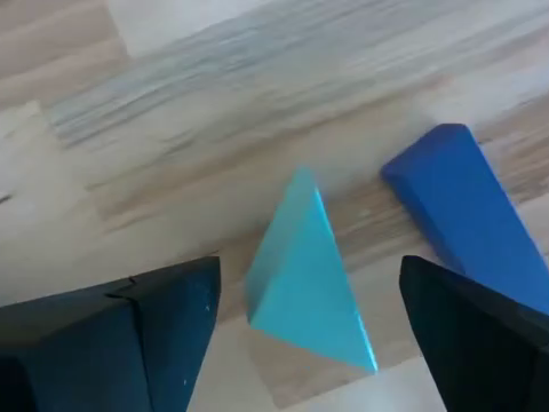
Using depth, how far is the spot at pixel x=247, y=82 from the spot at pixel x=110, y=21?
Roughly 42 millimetres.
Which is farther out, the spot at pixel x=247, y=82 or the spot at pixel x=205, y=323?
The spot at pixel x=247, y=82.
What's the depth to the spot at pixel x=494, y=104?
Roughly 124 millimetres.
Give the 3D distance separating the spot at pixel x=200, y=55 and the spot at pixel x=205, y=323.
Roughly 76 millimetres.
